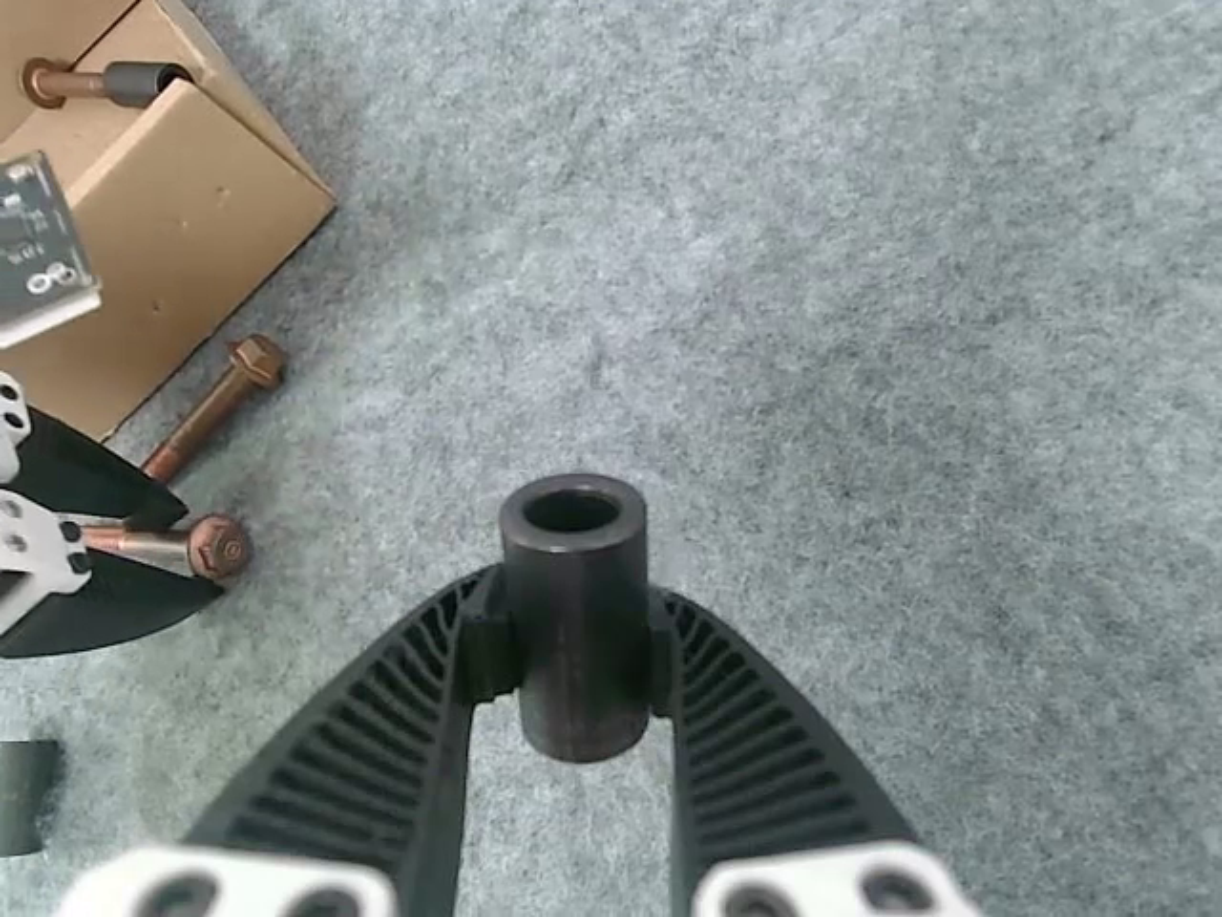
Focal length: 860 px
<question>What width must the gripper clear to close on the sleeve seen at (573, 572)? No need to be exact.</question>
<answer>approx. 2 cm</answer>
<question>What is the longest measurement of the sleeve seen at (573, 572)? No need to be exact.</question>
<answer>approx. 4 cm</answer>
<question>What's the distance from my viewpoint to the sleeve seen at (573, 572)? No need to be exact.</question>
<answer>approx. 11 cm</answer>
